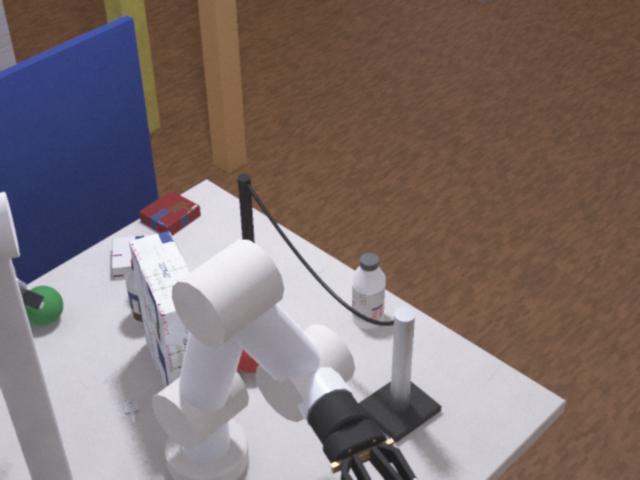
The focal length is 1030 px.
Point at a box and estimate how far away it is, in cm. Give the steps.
Position in the image: (170, 213)
Edge pixels: (150, 227), (190, 200)
Size in the image = sqrt((190 - 150)**2 + (227 - 200)**2) = 48 px
Actual size ~ 9.1 cm
Distance from the camera = focal length * actual size / size in the image = 1030 * 9.1 / 48 = 195.3 cm
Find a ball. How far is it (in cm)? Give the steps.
Position in the image: (49, 308)
Edge pixels: (36, 324), (51, 287)
Size in the image = sqrt((51 - 36)**2 + (324 - 287)**2) = 40 px
Actual size ~ 6.5 cm
Distance from the camera = focal length * actual size / size in the image = 1030 * 6.5 / 40 = 167.4 cm
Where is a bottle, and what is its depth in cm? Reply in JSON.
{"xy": [368, 291], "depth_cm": 165.5}
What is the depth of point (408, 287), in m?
2.665
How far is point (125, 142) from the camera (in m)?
2.087
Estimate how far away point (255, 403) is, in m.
1.590
